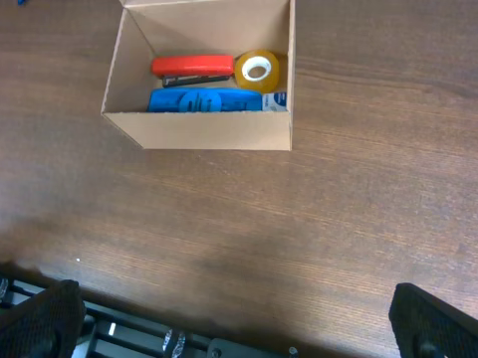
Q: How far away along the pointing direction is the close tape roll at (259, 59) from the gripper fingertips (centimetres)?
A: Around 36.5 cm to go.
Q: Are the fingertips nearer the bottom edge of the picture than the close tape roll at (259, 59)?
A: Yes.
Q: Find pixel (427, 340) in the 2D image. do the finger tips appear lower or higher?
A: In the 2D image, the finger tips appear higher than pixel (427, 340).
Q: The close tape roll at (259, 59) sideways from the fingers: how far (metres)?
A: That's 0.025 m right.
